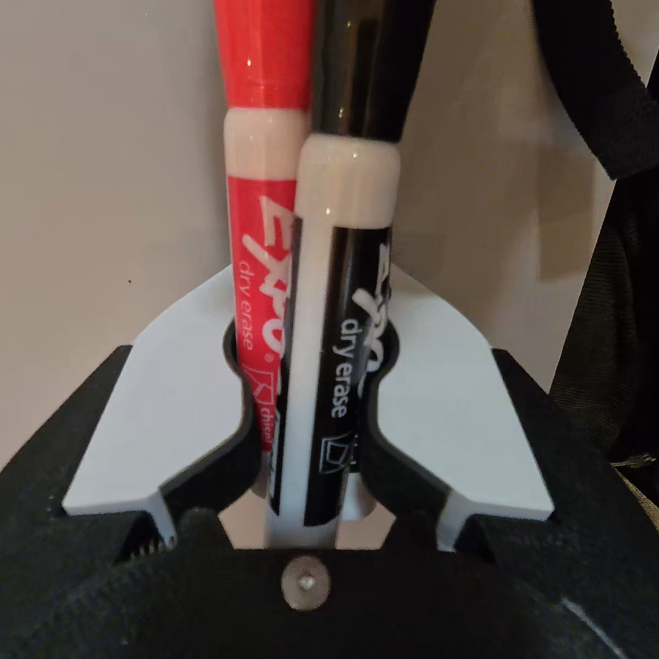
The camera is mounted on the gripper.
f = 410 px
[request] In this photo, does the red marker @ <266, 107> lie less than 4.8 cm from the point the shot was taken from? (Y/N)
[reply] N
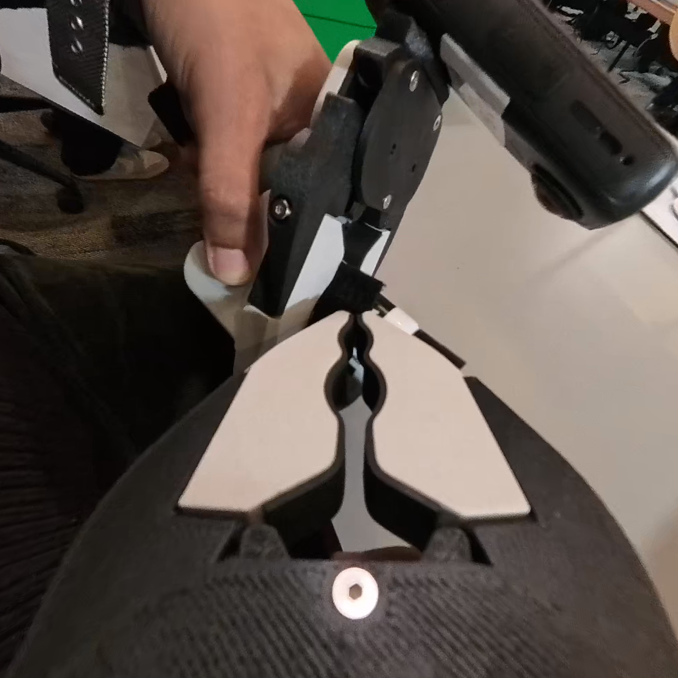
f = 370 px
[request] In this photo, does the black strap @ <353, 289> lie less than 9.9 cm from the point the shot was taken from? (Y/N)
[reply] N
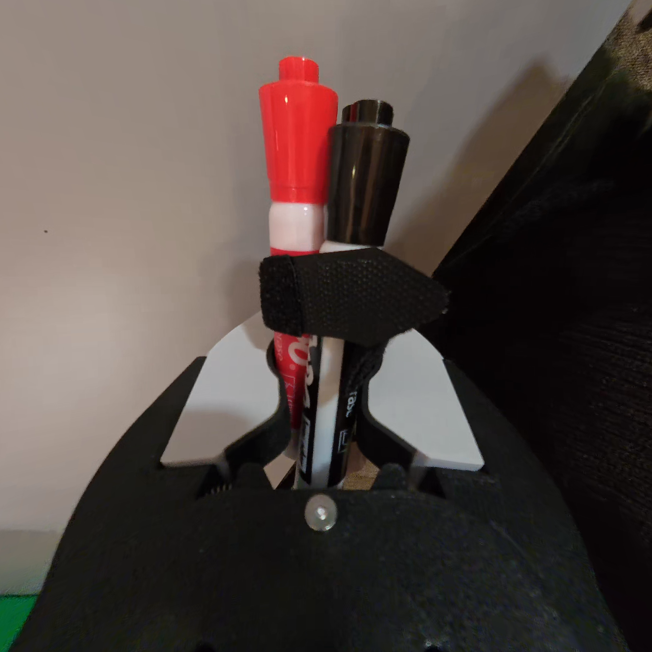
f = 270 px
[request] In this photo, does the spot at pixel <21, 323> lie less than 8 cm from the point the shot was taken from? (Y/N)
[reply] N
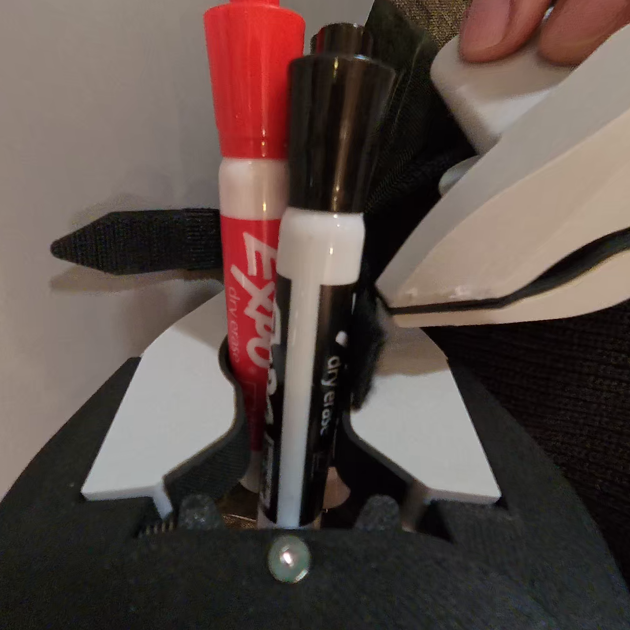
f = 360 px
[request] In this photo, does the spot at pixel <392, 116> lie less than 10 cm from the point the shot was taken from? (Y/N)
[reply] N
